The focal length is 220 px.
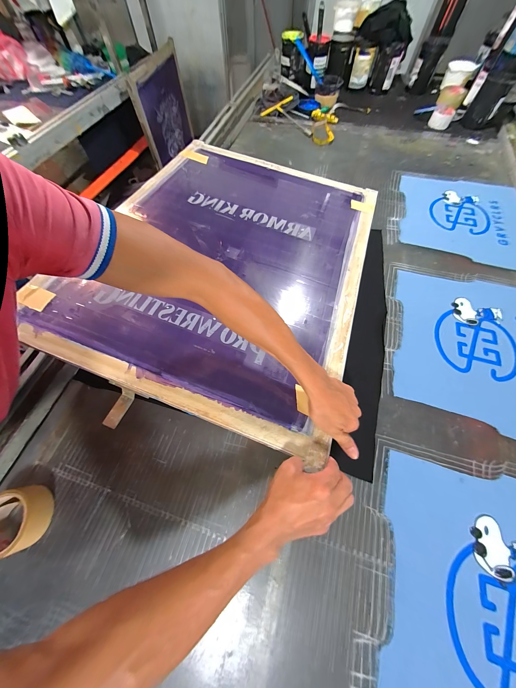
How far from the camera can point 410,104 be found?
1.011 meters

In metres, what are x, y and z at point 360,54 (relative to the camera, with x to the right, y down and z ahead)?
(0.461, -1.298, 0.970)

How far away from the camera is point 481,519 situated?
37.9 centimetres

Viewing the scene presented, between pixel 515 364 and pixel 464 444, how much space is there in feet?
0.801

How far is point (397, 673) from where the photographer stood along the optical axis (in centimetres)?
31.0

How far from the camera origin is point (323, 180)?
29.10 inches

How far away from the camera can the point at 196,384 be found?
397 mm

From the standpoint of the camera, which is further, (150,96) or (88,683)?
(150,96)

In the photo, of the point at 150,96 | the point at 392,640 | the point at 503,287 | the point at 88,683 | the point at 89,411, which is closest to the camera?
the point at 88,683

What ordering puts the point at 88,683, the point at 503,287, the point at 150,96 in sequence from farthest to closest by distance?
the point at 150,96, the point at 503,287, the point at 88,683

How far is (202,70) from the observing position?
1.814 metres

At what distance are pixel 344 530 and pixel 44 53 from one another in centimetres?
222.7

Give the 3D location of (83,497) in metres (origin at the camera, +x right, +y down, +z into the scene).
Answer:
(-0.324, 0.284, 0.401)

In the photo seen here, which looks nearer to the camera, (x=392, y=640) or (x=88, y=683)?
(x=88, y=683)

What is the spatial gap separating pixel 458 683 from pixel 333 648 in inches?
6.87

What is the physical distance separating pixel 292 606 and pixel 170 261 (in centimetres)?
54.3

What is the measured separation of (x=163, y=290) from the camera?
11.08 inches

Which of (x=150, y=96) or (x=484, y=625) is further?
(x=150, y=96)

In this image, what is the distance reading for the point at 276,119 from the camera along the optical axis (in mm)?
958

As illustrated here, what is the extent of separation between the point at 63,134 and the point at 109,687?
5.348 feet

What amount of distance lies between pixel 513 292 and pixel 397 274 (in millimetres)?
296

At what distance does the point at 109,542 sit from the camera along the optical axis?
1.230 feet

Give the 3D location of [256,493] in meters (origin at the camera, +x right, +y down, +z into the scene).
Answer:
(-0.002, 0.278, 0.403)
